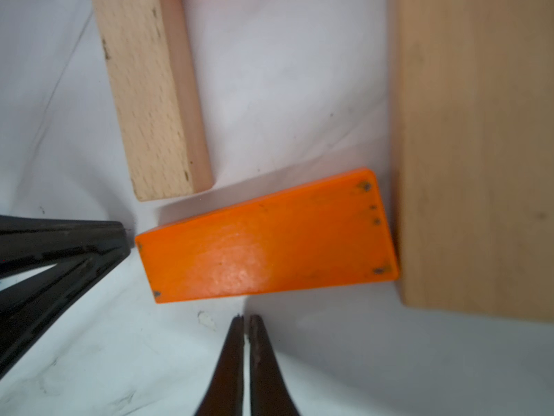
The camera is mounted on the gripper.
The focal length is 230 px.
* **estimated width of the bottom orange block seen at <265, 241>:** 0.030 m
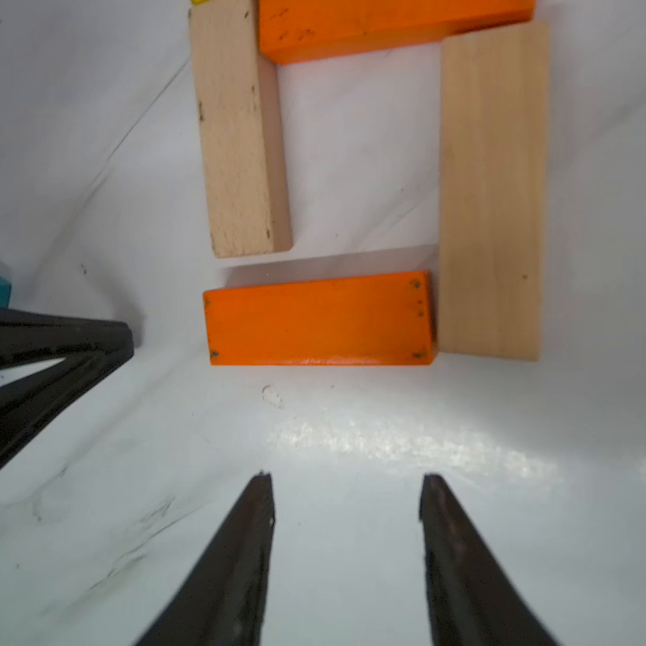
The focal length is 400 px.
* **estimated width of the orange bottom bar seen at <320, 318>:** 0.029 m
